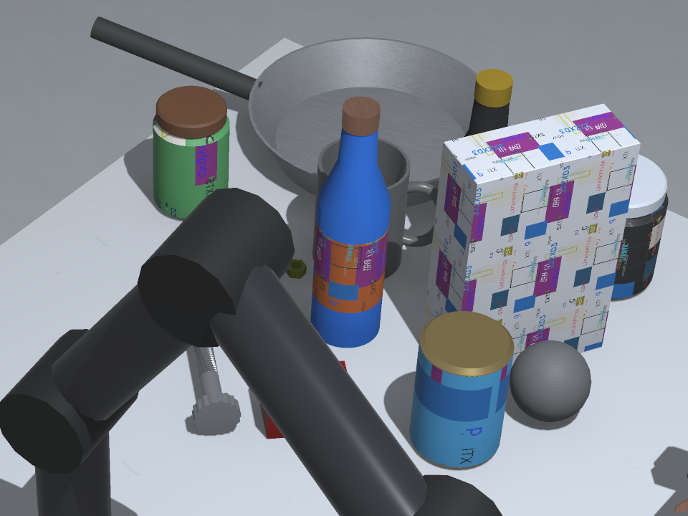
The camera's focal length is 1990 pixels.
3D distance between the can at <461, 388> and the nut at <297, 271> (feet): 1
depth to the jar at <189, 148> (feet): 6
camera depth of the pan at <319, 89> (feet): 6
farther from lens, the surface at <264, 444> or the surface at <342, 484>: surface at <264, 444>
the can at <461, 388> z distance from camera (feet): 5
the pan at <319, 89> to the surface at <342, 484> straight line (feet): 3
